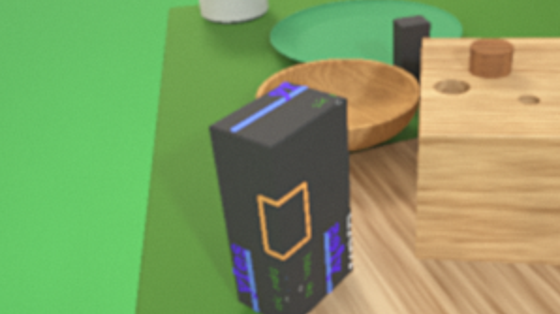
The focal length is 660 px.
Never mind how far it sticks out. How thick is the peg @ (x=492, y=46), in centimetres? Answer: 2.4
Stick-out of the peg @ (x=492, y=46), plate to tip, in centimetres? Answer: 1.5
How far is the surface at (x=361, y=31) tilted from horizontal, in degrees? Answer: 0
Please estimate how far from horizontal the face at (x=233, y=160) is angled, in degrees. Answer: 90
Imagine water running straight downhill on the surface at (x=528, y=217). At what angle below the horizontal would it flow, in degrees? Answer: 90
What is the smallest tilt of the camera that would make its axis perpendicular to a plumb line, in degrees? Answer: 30
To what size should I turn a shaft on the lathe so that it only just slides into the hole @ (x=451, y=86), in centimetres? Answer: 2.1
